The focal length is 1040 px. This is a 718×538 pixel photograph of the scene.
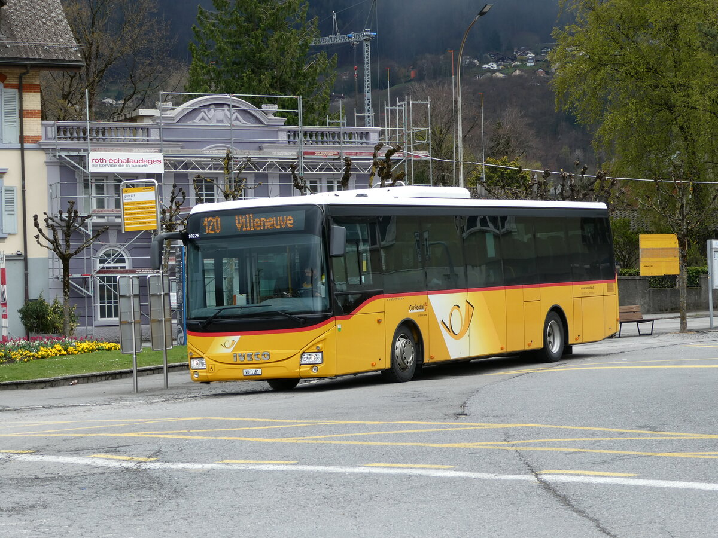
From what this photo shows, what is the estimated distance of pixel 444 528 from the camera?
6.63 metres

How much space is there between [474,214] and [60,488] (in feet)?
39.5

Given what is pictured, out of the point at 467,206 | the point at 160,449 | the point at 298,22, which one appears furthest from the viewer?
the point at 298,22

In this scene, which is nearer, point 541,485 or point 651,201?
point 541,485

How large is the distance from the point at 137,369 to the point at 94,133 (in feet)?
67.1

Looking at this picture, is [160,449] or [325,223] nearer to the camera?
[160,449]

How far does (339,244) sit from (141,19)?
48942 millimetres

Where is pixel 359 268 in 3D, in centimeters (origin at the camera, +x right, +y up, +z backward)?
(0, 0, -1644)

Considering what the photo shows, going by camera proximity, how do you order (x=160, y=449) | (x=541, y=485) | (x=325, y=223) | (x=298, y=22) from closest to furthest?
(x=541, y=485)
(x=160, y=449)
(x=325, y=223)
(x=298, y=22)

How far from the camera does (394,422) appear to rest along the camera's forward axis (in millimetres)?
11500

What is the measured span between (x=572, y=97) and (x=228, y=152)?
57.6ft

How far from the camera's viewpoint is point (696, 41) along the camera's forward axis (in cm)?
4159

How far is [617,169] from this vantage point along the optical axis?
4703 centimetres

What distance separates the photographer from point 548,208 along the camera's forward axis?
839 inches

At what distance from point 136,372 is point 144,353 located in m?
9.07

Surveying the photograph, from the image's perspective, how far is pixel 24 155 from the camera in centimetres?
3888

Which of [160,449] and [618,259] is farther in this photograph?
[618,259]

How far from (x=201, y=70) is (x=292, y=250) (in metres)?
49.5

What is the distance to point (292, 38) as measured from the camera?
6312 centimetres

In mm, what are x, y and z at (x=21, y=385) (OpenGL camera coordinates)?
(-6569, -2279, -20281)

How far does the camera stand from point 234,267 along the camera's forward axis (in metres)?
16.0

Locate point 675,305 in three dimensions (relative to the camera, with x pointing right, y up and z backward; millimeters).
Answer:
(13262, -1543, -43656)

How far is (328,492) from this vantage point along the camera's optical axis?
7.81 metres
